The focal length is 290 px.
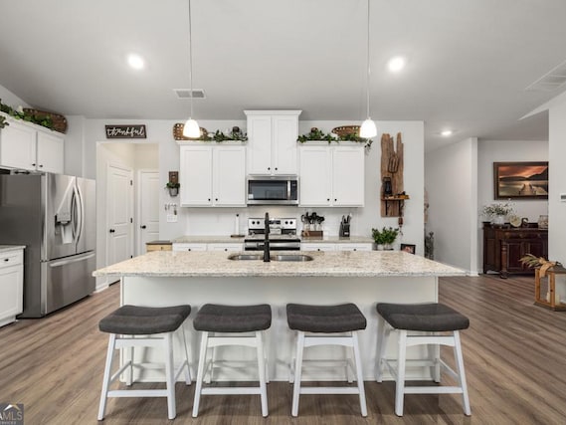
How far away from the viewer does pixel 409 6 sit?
2.80m

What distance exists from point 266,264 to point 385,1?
2646 mm

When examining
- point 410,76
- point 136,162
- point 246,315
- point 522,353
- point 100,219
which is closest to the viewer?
point 246,315

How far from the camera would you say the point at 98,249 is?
4.58m

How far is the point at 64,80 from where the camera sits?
3699 millimetres

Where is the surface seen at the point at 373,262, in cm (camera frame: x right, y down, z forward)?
(67, 37, 218)

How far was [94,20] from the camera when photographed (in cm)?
290

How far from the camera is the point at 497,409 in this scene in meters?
1.90

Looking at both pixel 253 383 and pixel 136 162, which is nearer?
pixel 253 383

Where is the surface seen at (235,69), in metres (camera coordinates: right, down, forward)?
(-0.58, -1.73, 3.55)

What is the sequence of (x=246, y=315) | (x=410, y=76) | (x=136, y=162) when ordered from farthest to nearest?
(x=136, y=162), (x=410, y=76), (x=246, y=315)

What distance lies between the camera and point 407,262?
7.20 ft

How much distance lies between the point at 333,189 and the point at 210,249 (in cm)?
194

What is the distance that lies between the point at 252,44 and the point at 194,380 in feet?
10.7

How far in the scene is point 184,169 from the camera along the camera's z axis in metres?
4.22

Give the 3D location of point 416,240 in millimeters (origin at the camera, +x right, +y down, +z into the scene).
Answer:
(2119, 443, 4721)

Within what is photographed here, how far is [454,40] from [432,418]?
349cm

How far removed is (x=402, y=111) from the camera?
4.45 meters

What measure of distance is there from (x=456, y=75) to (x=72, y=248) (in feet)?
17.6

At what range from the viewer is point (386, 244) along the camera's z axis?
14.1ft

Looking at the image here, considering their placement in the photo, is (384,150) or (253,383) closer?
(253,383)

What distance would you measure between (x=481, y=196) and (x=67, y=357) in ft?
22.9

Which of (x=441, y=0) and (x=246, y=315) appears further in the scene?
(x=441, y=0)
